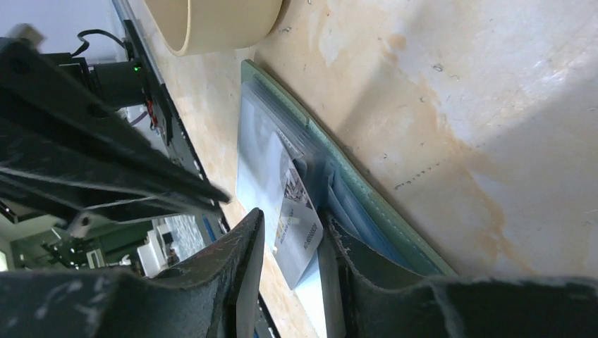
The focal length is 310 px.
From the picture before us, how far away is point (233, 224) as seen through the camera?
0.304 m

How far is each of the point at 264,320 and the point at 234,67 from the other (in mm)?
245

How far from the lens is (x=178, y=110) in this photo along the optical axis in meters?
0.364

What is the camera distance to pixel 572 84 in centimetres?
6.1

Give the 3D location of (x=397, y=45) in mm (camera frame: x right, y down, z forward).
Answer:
(30, -38, 91)

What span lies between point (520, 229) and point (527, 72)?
0.039 meters

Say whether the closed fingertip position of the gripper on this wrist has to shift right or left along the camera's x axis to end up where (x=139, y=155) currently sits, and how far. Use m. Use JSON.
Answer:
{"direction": "left", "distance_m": 0.079}

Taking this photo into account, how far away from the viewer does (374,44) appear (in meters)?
0.098

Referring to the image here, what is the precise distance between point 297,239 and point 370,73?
3.33 inches

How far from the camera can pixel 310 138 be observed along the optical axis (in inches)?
5.19

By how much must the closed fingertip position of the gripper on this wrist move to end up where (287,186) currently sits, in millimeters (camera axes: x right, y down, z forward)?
(-2, -13, -5)

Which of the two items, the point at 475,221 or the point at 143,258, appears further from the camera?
the point at 143,258

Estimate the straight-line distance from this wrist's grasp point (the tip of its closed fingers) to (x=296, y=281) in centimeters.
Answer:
4.2

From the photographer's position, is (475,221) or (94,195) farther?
(94,195)

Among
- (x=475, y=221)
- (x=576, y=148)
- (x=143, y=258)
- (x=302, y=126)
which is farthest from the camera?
(x=143, y=258)

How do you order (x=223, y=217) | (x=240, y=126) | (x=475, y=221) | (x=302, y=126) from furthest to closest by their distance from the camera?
(x=223, y=217) > (x=240, y=126) > (x=302, y=126) > (x=475, y=221)

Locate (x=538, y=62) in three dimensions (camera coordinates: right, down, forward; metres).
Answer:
(0.051, -0.023, 0.064)

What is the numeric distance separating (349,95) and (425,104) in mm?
33

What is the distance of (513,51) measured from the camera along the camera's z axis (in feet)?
0.221

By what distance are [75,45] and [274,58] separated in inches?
28.12

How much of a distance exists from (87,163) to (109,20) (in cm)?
64.5

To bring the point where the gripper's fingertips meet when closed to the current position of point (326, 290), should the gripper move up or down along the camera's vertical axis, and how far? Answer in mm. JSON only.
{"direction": "down", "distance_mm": 22}

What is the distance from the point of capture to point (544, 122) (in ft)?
0.217

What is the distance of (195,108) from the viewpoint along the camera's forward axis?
301mm

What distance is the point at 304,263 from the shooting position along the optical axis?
0.491ft

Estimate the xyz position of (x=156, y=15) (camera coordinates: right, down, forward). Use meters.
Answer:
(-0.073, -0.079, 0.154)
